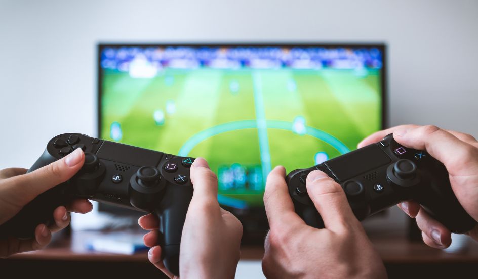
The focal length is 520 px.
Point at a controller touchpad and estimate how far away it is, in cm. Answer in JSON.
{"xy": [357, 162], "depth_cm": 43.1}
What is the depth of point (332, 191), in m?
0.385
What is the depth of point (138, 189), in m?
0.405
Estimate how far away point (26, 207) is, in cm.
41.6
